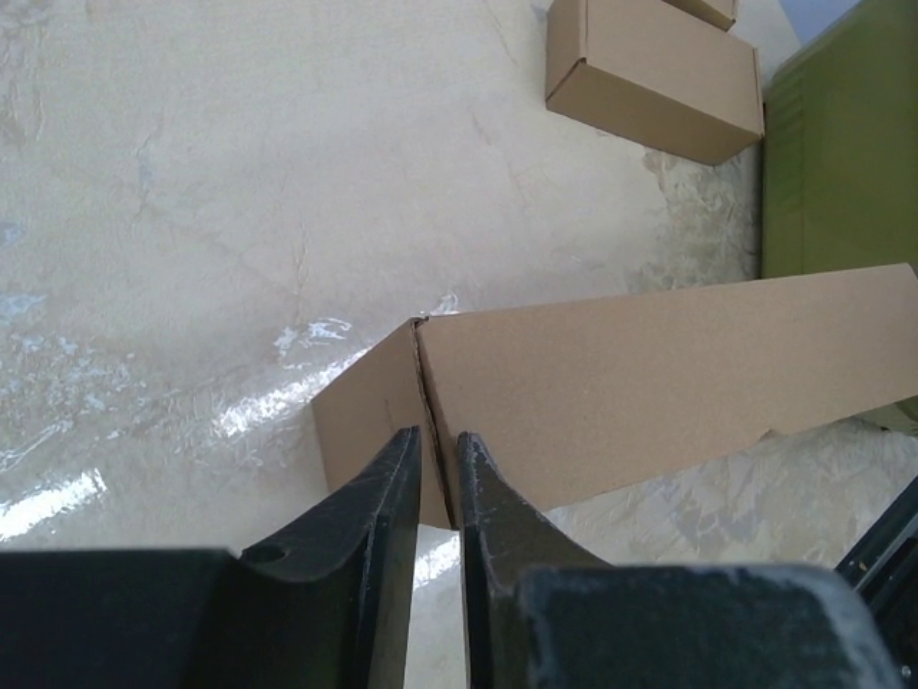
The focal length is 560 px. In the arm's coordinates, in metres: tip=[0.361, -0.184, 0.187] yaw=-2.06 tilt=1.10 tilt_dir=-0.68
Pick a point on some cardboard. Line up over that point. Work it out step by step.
Cardboard: at (639, 71)
Going straight down, the gripper lands at: (432, 442)
Error right in the picture ≈ 0.203 m
Error up in the picture ≈ 0.285 m
Picture right, in the arm's axes = (cos(yaw), sin(yaw)) = (cos(-2.06), sin(-2.06)) = (-0.470, -0.883)
Picture up, in the arm's axes = (-sin(yaw), cos(yaw)) = (0.883, -0.470)
Move = error right × picture right + error up × picture up = 0.203 × (-0.470, -0.883) + 0.285 × (0.883, -0.470) = (0.156, -0.313) m
New position = tip + move = (0.361, -0.184) + (0.156, -0.313) = (0.517, -0.497) m
Length of the move = √(0.156² + (-0.313)²) = 0.350 m
Lined up before moving (within 0.02 m)? 0.350 ≥ 0.02, so no
